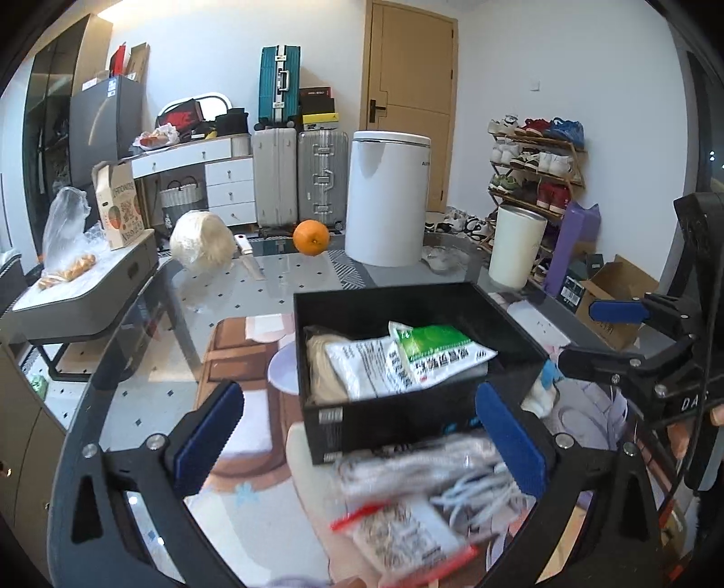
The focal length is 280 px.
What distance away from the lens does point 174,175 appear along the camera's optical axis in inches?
66.16

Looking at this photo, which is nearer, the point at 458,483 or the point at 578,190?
the point at 458,483

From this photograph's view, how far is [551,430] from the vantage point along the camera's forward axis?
188 mm

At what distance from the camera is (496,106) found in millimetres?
1627

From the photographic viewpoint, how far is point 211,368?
0.241m

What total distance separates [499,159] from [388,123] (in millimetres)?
1102

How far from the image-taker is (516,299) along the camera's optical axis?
1.280 feet

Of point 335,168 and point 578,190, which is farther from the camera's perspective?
point 335,168

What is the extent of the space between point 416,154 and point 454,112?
2.495 m

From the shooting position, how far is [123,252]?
0.731 m

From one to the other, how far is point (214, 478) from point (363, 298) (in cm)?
19.2

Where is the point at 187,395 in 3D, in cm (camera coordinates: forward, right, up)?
(21.0, -16.0, -8.8)

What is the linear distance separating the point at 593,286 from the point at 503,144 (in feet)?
3.547

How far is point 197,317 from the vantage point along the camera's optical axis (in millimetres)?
313

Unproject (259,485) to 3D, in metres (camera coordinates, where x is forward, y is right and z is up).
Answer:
(0.151, -0.069, -0.127)

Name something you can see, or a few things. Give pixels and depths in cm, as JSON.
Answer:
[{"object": "white packet", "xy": [362, 369], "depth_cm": 20.6}, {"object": "green packet", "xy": [435, 355], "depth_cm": 22.8}, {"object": "coil", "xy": [319, 373], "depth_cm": 19.6}, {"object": "blurred bag", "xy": [403, 529], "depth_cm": 11.4}, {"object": "box", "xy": [398, 412], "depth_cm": 15.0}]

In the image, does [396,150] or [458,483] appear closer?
[458,483]

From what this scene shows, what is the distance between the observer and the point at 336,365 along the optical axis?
20.3 cm
